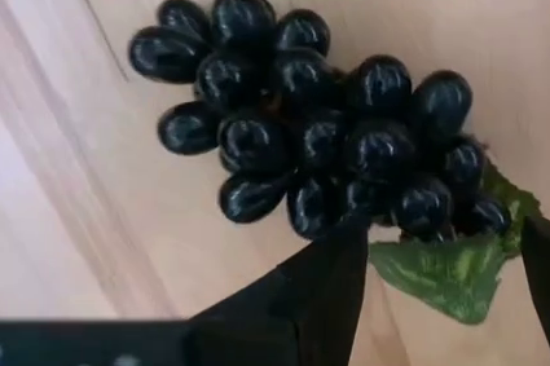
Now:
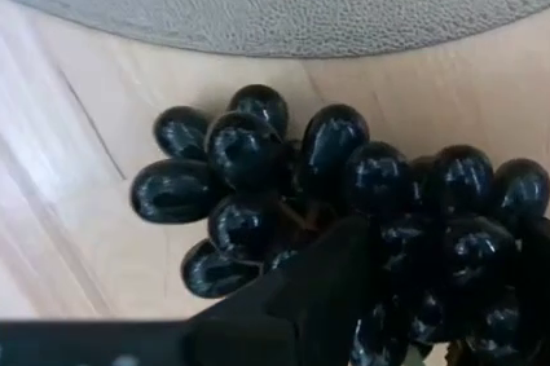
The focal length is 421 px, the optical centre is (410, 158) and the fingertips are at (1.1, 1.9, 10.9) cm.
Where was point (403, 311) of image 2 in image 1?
[338, 189]
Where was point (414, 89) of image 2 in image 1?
[377, 15]
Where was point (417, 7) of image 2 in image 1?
out of view
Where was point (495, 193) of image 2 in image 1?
[412, 98]
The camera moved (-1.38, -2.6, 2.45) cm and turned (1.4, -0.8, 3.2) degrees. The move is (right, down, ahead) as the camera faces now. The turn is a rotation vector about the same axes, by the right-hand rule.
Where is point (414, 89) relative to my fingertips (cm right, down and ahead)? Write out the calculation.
Same point in image 1: (377, 15)
Lens distortion: small
Corrected for the turn = (377, 15) rotated by (-1.4, 0.8, -3.2) degrees = (376, 28)
Shift in y = 28 - 89 = -61 px
Pixels from centre = 28 - 158 = -130 px
Depth = (focal length × move down - pixels from centre × move ahead) / shift = (421 × (-2.6) - (-130) × 2.45) / (-61) = (-1094.6 - (-318.5)) / (-61) = -776.1 / (-61) = 12.7 cm
Right of the camera = (x - centre x) × depth / focal length = (414 - 410) × 12.7 / 421 = 0.1 cm
Down from the camera = (y - centre y) × depth / focal length = (89 - 158) × 12.7 / 421 = -2.1 cm
From the fingertips = (right, down, depth) - fingertips = (0.1, -2.1, 12.7) - (1.1, 1.9, 10.9) = (-1.0, -4.0, 1.8) cm
Between the fingers? no
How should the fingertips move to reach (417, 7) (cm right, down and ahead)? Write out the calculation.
Same point in image 1: out of view, so can't triangulate
Estimated depth ≈ 12.2 cm
Right of the camera = (x - centre x) × depth / focal length = (417 - 410) × 12.2 / 421 = 0.2 cm
Down from the camera = (y - centre y) × depth / focal length = (7 - 158) × 12.2 / 421 = -4.4 cm
From the fingertips = (right, down, depth) - fingertips = (0.2, -4.4, 12.2) - (1.1, 1.9, 10.9) = (-0.9, -6.3, 1.3) cm
Between the fingers? no
